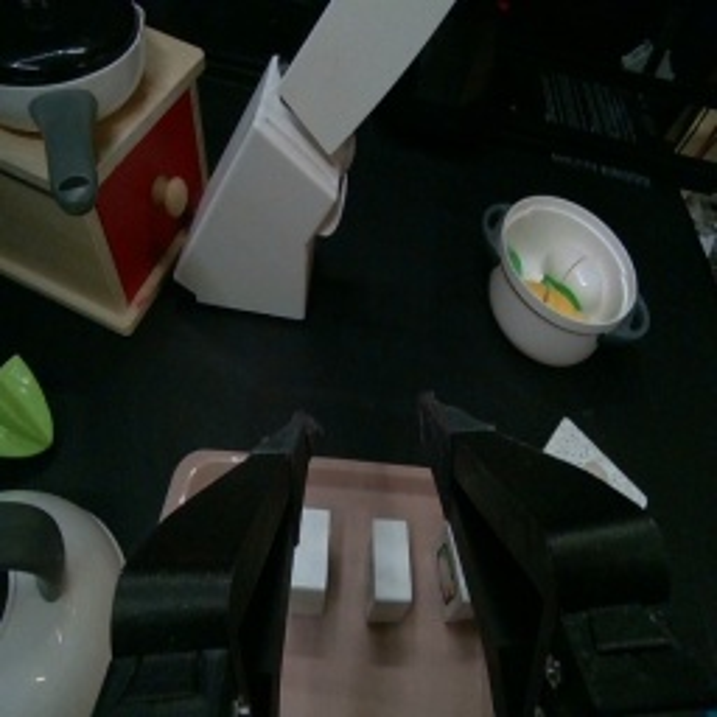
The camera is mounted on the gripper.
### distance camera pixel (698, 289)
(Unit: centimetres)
about 45.8cm

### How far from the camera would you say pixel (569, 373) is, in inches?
about 15.2in

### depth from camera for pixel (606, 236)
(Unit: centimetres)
about 38.2cm

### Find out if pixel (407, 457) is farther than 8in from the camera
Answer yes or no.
yes

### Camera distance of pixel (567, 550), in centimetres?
about 7.3cm

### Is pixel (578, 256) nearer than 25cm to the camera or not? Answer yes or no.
no

